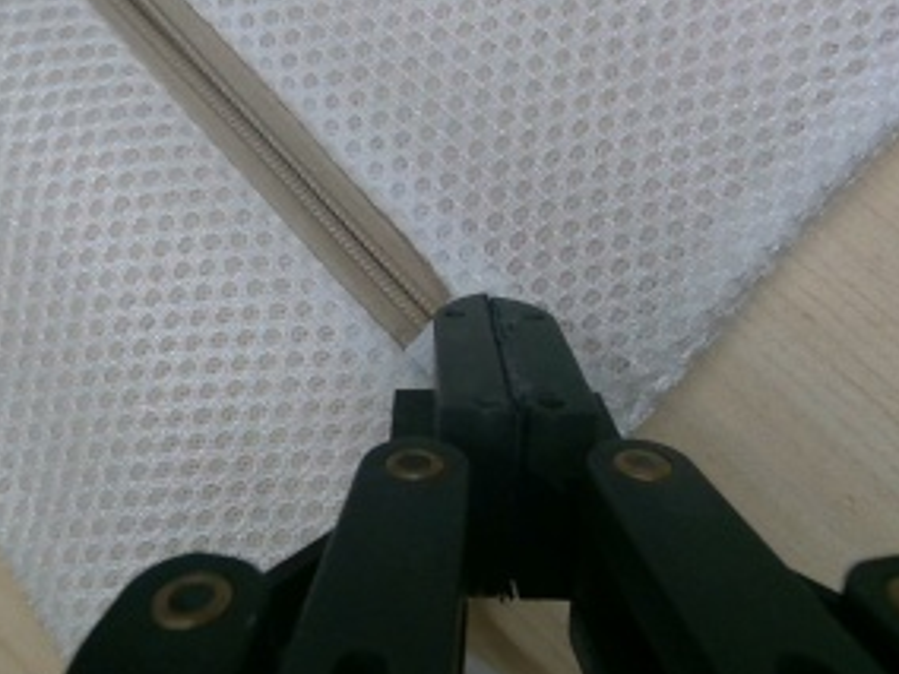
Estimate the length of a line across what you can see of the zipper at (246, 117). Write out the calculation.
Actual span ~ 1.3 cm
Edges: (217, 144), (274, 93)
Span in the image = sqrt((274 - 217)**2 + (144 - 93)**2) = 76 px
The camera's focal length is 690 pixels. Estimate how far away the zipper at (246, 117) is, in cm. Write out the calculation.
Depth = focal length * actual span / span in the image = 690 * 1.3 / 76 = 11.8 cm
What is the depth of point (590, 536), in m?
0.070
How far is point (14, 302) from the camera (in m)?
0.123
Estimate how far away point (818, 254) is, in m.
0.108
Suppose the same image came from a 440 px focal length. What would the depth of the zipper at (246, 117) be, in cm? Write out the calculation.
Depth = focal length * actual span / span in the image = 440 * 1.3 / 76 = 7.5 cm
